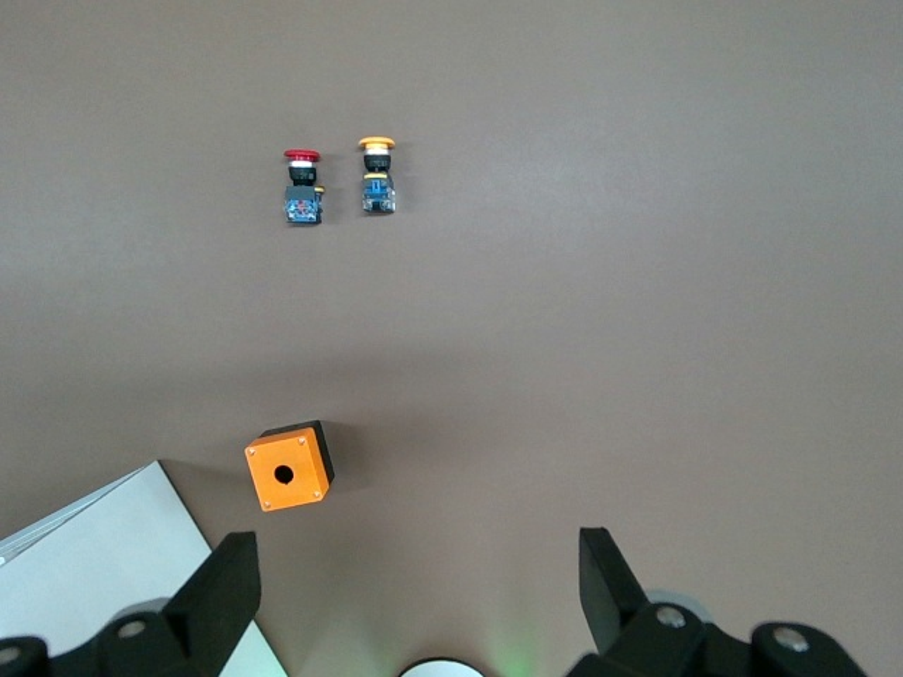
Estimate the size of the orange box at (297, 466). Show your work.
Actual size ≈ 8.2 cm
Edges: (252, 478), (326, 459)
Size in the image = √((326 - 252)² + (478 - 459)²) = 76 px
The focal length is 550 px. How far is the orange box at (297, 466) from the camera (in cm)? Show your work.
Depth = focal length × actual size / size in the image = 550 × 8.2 / 76 = 59.3 cm
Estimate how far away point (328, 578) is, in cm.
69.6
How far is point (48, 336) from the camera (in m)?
0.648
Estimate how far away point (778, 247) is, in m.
0.621
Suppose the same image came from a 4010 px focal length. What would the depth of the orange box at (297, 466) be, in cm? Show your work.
Depth = focal length × actual size / size in the image = 4010 × 8.2 / 76 = 432.7 cm
